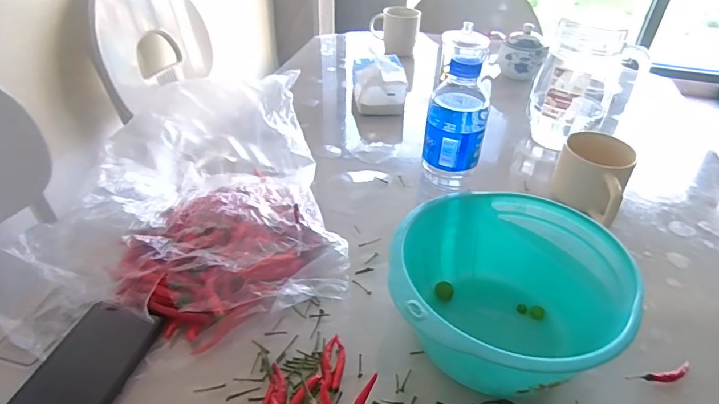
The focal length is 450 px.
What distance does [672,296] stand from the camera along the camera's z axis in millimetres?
507

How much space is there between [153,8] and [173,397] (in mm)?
995

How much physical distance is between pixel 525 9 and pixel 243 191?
3.307 ft

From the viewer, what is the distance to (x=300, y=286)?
43.0 centimetres

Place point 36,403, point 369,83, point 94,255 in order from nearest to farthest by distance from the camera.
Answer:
point 36,403
point 94,255
point 369,83

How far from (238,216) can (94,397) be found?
20.4cm

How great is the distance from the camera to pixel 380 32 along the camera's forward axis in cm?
109.6

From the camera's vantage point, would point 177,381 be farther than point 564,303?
No

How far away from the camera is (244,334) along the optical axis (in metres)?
0.45

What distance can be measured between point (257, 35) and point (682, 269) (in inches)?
72.36

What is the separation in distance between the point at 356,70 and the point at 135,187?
485mm

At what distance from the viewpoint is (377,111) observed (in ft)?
2.76

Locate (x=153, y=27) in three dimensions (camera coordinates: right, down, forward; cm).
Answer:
(-49.5, -42.1, 113.0)

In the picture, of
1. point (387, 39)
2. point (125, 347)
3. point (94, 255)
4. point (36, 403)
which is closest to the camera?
point (36, 403)

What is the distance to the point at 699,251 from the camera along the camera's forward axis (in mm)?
562

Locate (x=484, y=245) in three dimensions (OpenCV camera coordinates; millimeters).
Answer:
(140, 49, 503)

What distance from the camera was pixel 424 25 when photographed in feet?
4.37

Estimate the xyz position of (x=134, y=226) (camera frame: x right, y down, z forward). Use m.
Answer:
(-0.222, 0.025, 0.460)

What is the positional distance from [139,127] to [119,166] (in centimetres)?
9.2

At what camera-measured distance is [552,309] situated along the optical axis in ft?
1.51

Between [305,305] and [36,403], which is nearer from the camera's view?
[36,403]

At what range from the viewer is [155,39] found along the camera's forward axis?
1.26 meters

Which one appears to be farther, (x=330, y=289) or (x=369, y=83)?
(x=369, y=83)
